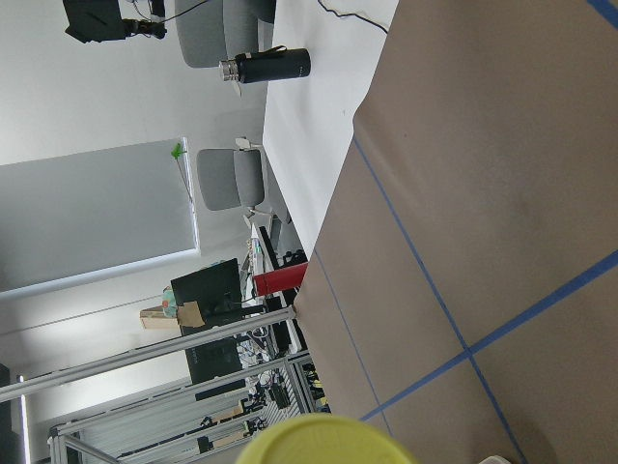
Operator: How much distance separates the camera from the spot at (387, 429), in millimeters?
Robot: 928 mm
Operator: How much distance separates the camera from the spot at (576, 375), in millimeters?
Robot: 436 mm
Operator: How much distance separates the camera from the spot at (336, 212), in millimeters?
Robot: 931 mm
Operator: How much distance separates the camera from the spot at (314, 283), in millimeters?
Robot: 1184 mm
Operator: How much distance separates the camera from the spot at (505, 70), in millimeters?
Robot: 437 mm
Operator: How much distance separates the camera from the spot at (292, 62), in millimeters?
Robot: 1134 mm
